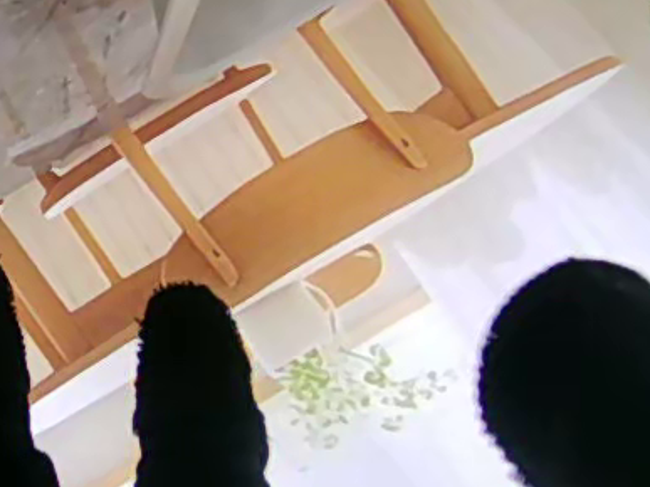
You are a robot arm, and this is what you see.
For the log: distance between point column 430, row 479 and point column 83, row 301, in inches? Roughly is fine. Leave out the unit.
8
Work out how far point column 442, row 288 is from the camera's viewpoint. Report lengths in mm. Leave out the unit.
516
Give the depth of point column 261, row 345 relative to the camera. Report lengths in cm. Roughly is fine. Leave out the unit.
50
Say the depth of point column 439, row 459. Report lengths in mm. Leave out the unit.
491
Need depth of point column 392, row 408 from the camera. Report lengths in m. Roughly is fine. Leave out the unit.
0.50
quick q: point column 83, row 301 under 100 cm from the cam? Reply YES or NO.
YES.
